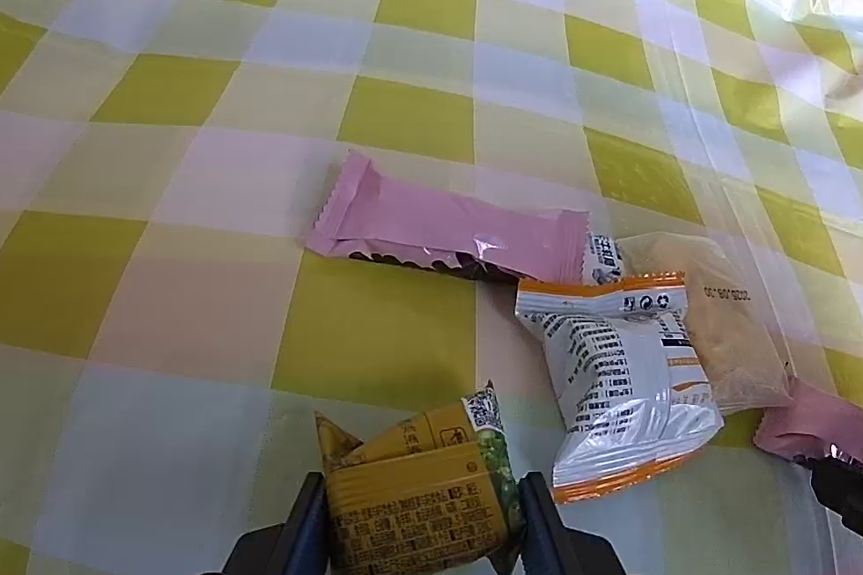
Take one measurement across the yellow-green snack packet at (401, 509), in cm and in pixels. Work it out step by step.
Real size ≈ 3.9 cm
Endpoints: (333, 524), (516, 484)
Size in pixels = √((516 - 333)² + (524 - 484)²) = 187 px
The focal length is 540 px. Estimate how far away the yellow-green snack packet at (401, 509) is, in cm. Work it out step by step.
Distance from the camera = focal length × real size / size in pixels = 540 × 3.9 / 187 = 11.3 cm
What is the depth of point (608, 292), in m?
0.16
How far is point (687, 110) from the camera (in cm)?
28.1
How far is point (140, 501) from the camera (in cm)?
12.1
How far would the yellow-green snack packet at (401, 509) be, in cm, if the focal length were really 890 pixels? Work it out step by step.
Distance from the camera = focal length × real size / size in pixels = 890 × 3.9 / 187 = 18.6 cm
